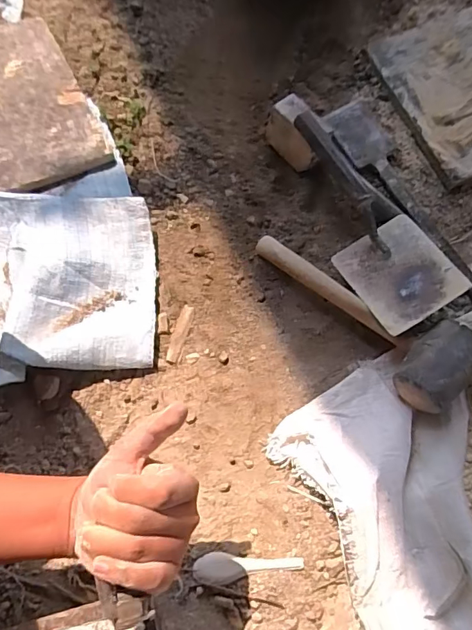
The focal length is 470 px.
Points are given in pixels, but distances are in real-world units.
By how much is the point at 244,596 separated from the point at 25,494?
0.801 feet

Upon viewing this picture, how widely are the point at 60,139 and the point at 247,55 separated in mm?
294

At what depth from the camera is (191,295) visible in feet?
1.95

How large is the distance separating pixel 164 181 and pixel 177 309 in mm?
183

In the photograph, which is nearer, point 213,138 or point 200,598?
point 200,598

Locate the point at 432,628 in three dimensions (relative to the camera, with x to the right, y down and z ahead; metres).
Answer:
(0.198, 0.314, 0.437)

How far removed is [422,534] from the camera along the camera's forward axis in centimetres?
47.2

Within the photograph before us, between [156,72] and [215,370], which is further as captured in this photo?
[156,72]

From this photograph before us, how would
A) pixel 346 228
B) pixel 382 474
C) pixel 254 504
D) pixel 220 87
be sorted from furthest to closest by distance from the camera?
pixel 220 87 → pixel 346 228 → pixel 254 504 → pixel 382 474

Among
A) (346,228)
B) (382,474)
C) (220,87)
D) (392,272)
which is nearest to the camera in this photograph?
(382,474)

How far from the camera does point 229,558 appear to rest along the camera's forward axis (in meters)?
0.47

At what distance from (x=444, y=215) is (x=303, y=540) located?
443 mm

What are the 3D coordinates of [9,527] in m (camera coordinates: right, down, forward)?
(-0.168, 0.160, 0.350)

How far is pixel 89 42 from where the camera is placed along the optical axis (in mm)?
724

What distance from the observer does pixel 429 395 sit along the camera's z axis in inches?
18.91

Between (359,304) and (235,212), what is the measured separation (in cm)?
20.7

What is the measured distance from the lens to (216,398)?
1.812ft

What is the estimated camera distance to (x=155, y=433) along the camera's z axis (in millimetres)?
349

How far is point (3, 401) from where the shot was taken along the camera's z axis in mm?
544

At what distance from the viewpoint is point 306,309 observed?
0.59 meters

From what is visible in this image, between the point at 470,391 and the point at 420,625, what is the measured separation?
255mm

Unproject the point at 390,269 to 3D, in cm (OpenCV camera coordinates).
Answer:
(18.5, -5.2, 55.8)

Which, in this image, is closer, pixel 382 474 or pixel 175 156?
pixel 382 474
